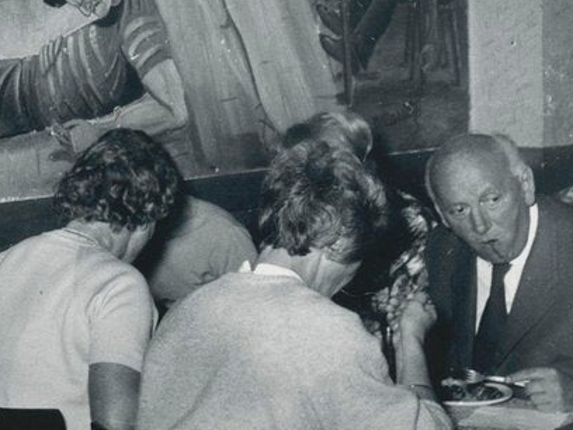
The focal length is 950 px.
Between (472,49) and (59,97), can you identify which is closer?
(59,97)

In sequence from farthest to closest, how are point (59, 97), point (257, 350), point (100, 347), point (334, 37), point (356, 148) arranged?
point (334, 37) → point (59, 97) → point (356, 148) → point (100, 347) → point (257, 350)

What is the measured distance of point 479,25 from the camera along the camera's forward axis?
5.90 meters

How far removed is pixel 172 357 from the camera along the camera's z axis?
1.81 metres

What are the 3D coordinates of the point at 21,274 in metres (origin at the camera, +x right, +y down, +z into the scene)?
(-0.64, 0.14, 2.25)

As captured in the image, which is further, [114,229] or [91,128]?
[91,128]

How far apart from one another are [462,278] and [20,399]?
4.68ft

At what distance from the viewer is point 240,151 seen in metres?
5.06

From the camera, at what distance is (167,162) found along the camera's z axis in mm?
2596

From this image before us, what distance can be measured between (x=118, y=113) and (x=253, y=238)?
1026 mm

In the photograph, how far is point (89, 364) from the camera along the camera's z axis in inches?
83.3

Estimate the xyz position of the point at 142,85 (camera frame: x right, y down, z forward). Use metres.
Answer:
(-0.72, -0.65, 4.73)

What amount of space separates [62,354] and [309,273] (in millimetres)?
650

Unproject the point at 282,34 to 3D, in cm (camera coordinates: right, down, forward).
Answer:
(-2, -99, 528)

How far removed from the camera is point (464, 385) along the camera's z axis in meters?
2.45

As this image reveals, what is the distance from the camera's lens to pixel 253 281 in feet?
5.92

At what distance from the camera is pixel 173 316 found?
6.09 feet

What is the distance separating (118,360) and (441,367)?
49.6 inches

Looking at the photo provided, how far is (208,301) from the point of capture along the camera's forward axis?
179 centimetres

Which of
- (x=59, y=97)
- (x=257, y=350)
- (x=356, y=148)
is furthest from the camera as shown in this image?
(x=59, y=97)

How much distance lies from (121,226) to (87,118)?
2.25 metres

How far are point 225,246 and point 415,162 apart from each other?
2370 mm
